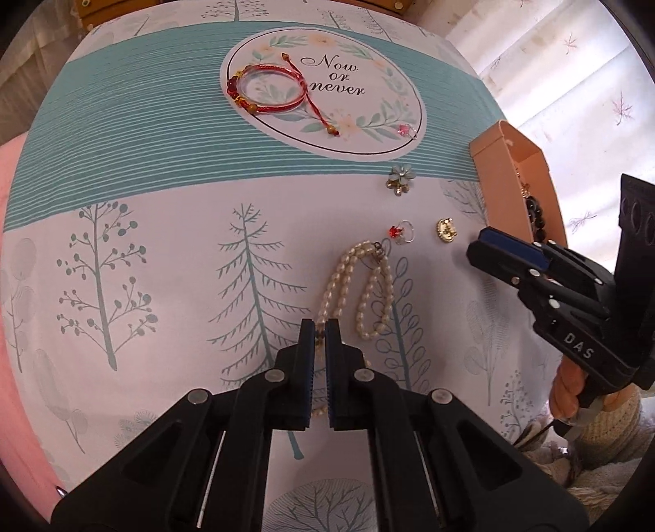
Camera-to-spot at x=285, y=356 range? Round it.
4 in
How much distance separates the camera from the spot at x=328, y=168? Round it.
7 in
In this picture, how far from the camera is the spot at x=296, y=163? Round it.
6 in
camera to the spot at x=364, y=302 distance pls
Round it.
6 in
